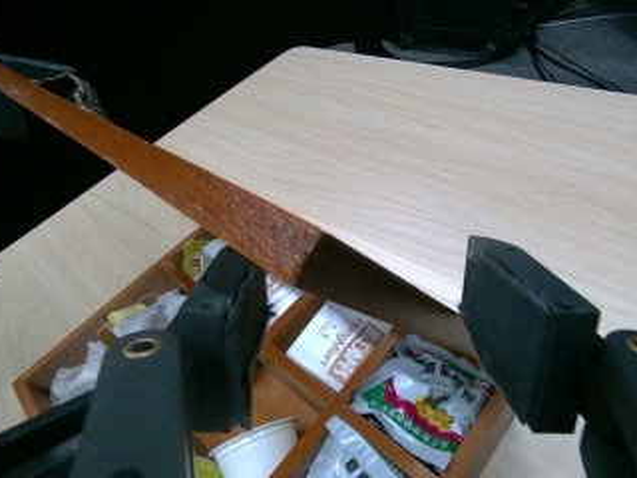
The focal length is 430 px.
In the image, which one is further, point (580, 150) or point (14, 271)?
point (14, 271)

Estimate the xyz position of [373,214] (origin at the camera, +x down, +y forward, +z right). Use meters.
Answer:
(-0.022, 0.387, 0.049)

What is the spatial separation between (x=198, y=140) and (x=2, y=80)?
14.57 inches

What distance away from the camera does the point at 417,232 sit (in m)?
0.36

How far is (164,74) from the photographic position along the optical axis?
1.11m

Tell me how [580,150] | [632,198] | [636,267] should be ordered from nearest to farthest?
[636,267], [632,198], [580,150]

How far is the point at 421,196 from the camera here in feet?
1.27

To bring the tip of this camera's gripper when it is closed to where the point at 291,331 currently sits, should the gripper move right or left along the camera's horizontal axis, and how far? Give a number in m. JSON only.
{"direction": "left", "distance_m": 0.028}

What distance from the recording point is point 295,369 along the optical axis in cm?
25.0

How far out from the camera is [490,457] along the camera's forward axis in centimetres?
23.6

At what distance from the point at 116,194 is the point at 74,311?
0.17 meters

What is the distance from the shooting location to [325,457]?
0.720ft

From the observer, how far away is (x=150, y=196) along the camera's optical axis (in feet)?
1.66

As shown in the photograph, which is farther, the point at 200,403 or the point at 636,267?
the point at 636,267

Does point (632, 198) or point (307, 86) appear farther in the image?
point (307, 86)

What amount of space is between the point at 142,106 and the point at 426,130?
867 millimetres

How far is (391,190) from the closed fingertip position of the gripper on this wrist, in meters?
0.30

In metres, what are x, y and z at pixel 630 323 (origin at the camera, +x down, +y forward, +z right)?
(0.053, 0.264, 0.195)

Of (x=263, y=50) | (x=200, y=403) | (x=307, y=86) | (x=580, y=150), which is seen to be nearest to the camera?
(x=200, y=403)

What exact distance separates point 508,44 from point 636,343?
1890 mm

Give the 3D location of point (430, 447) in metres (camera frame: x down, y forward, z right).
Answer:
(0.097, 0.200, 0.052)

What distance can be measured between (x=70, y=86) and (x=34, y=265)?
289mm

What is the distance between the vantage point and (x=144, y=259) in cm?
43.0

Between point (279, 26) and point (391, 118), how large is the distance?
3.599 feet

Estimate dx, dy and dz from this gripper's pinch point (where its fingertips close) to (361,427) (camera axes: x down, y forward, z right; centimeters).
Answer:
(8.7, 10.2, 1.0)

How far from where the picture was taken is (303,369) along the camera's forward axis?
252 mm

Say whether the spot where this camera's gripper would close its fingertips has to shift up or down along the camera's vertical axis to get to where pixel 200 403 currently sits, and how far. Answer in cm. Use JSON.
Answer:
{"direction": "down", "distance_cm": 2.1}
